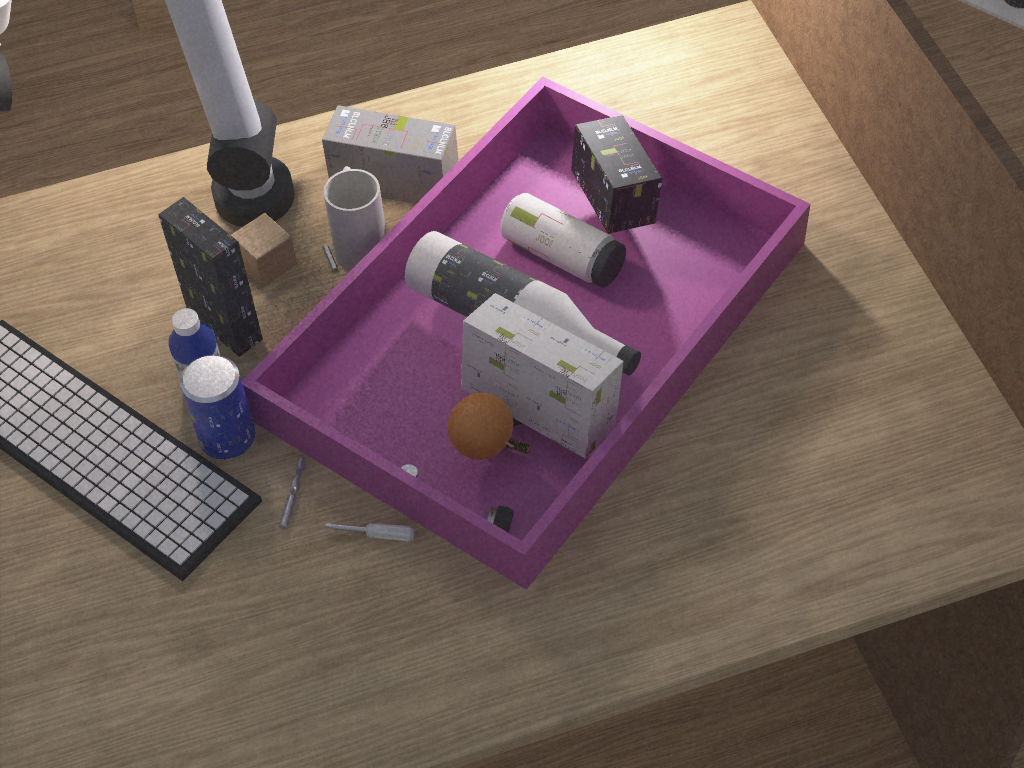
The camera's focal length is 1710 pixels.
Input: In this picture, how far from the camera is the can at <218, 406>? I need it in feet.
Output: 6.2 ft
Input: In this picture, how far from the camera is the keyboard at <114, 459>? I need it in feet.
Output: 6.5 ft
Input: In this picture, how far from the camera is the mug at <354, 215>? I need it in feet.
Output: 6.8 ft
